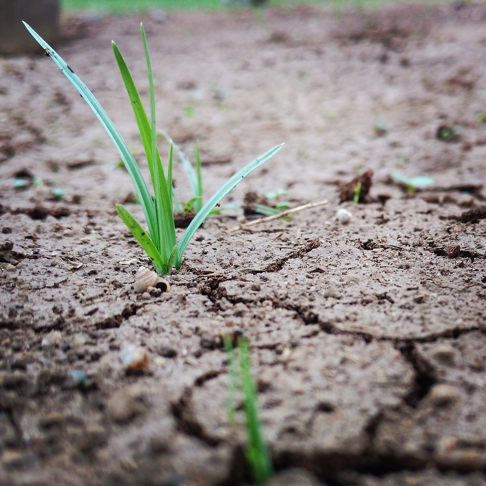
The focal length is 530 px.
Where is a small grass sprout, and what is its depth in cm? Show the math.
Position in the image: (160, 177)
Edge pixels: (26, 24), (181, 263)
Apparent size = √((181 − 26)² + (263 − 24)²) = 285 px
Real size ≈ 9.6 cm
Depth = focal length × real size / apparent size = 530 × 9.6 / 285 = 17.9 cm
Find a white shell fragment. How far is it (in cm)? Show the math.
Position in the image: (149, 281)
Edge pixels: (135, 278), (169, 286)
Apparent size = √((169 − 135)² + (286 − 278)²) = 35 px
Real size ≈ 1.2 cm
Depth = focal length × real size / apparent size = 530 × 1.2 / 35 = 18.2 cm
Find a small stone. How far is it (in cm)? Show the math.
Position in the image: (126, 404)
Edge pixels: (109, 416), (142, 393)
Apparent size = √((142 − 109)² + (416 − 393)²) = 40 px
Real size ≈ 1.0 cm
Depth = focal length × real size / apparent size = 530 × 1.0 / 40 = 13.2 cm
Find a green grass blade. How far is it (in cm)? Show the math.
Position in the image: (159, 177)
Edge pixels: (142, 26), (169, 261)
Apparent size = √((169 − 142)² + (261 − 26)²) = 237 px
Real size ≈ 8.0 cm
Depth = focal length × real size / apparent size = 530 × 8.0 / 237 = 17.9 cm
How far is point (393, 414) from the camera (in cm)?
13.4
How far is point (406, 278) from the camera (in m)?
0.180
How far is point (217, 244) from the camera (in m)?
0.212
